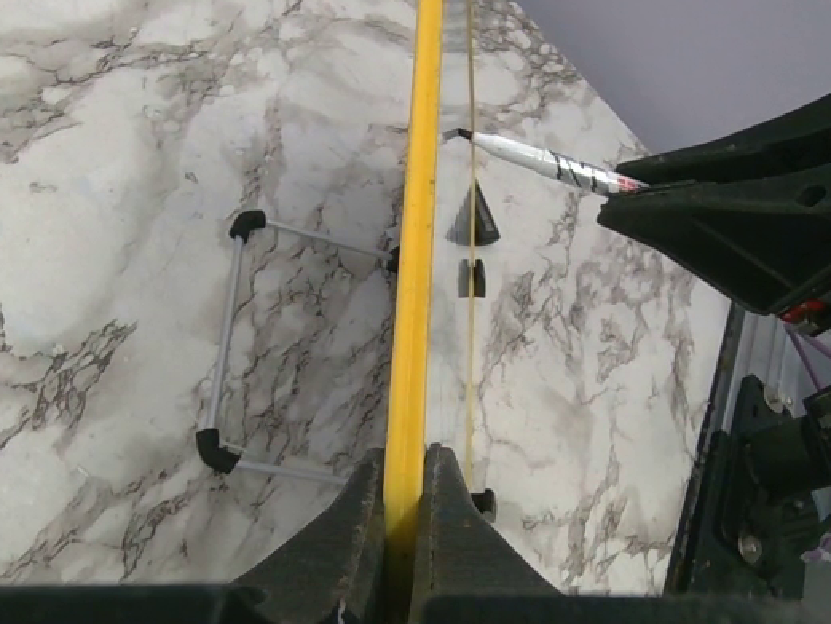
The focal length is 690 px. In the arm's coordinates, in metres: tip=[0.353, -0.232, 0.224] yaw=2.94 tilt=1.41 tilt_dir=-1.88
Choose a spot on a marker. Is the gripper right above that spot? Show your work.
Marker: at (547, 161)
Where the gripper would land: (168, 614)
Error right in the image ≈ 0.074 m
Error up in the image ≈ 0.149 m
Image right, in the arm's axes = (cos(yaw), sin(yaw)) = (cos(2.94), sin(2.94)) = (-0.980, 0.200)
Image up, in the arm's axes = (-sin(yaw), cos(yaw)) = (-0.200, -0.980)
Move = error right × image right + error up × image up = 0.074 × (-0.980, 0.200) + 0.149 × (-0.200, -0.980) = (-0.102, -0.131) m
Target = tip + move = (0.353, -0.232) + (-0.102, -0.131) = (0.251, -0.363) m
Length of the move = √((-0.102)² + (-0.131)²) = 0.166 m
Lined up (within 0.02 m)? 0.166 ≥ 0.02, so no
